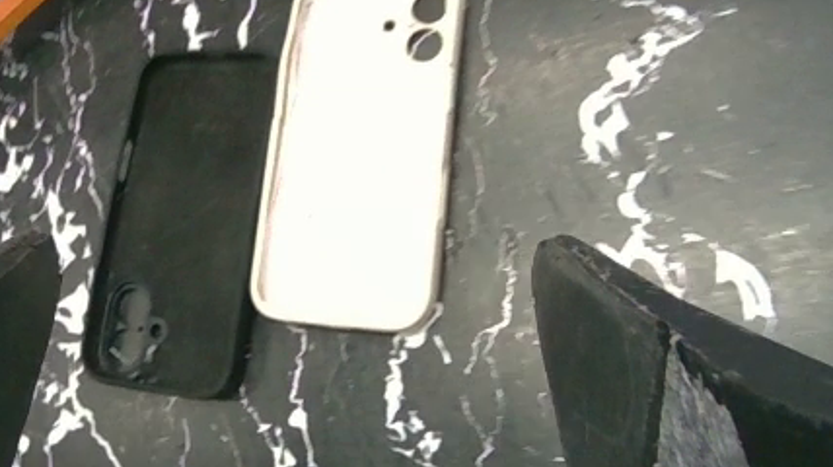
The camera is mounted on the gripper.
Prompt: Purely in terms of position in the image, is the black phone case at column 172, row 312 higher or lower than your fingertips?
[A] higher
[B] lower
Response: [B] lower

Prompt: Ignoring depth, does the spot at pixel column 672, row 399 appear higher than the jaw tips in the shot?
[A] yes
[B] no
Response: [B] no

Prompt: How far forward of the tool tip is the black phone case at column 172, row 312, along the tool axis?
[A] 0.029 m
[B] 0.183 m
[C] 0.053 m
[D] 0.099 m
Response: [D] 0.099 m

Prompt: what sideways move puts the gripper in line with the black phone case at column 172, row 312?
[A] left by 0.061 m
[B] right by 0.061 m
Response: [A] left by 0.061 m

